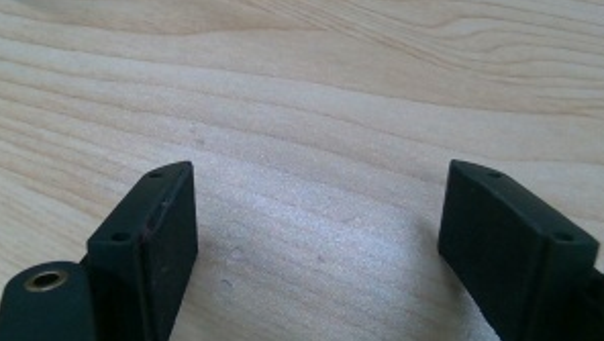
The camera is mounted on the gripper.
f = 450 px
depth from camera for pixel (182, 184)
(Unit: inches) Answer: Approx. 3.2 in.
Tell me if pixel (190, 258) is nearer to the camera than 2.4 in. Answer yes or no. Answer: No.
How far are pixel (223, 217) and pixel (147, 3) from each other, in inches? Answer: Approx. 3.3 in.
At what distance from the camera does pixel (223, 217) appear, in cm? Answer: Approx. 11.0 cm.
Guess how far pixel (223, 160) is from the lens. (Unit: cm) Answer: Approx. 11.8 cm.
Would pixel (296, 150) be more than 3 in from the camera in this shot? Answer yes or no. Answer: Yes.
